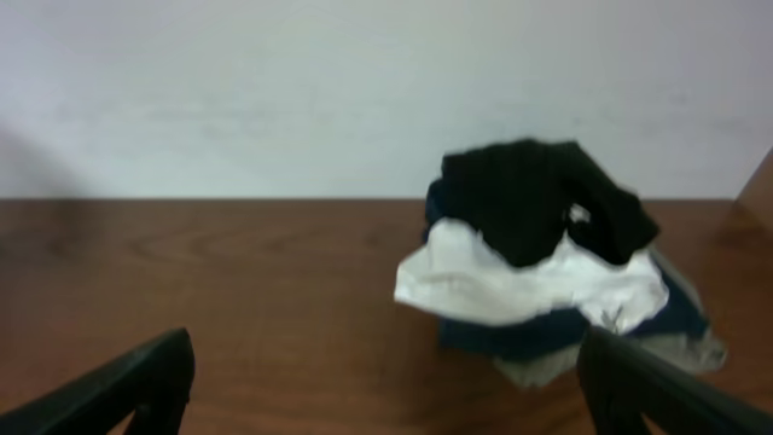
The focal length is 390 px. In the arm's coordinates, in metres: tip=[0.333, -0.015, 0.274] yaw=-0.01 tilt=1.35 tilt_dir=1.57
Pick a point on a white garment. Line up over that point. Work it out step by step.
White garment: pixel (460, 283)
Where the gripper would land: below the image
Error right in the image ≈ 0.069 m
Error up in the image ≈ 0.222 m
Image right, in the arm's axes = (cos(yaw), sin(yaw)) = (cos(-0.01), sin(-0.01)) = (1.000, -0.010)
Image up, in the arm's axes = (-sin(yaw), cos(yaw)) = (0.010, 1.000)
Move = error right × image right + error up × image up = 0.069 × (1.000, -0.010) + 0.222 × (0.010, 1.000) = (0.071, 0.221) m
New position = tip + move = (0.333, -0.015) + (0.071, 0.221) = (0.404, 0.206) m
Distance to move = √(0.071² + 0.221²) = 0.232 m
Lined up already (within 0.02 m)? 0.232 ≥ 0.02, so no
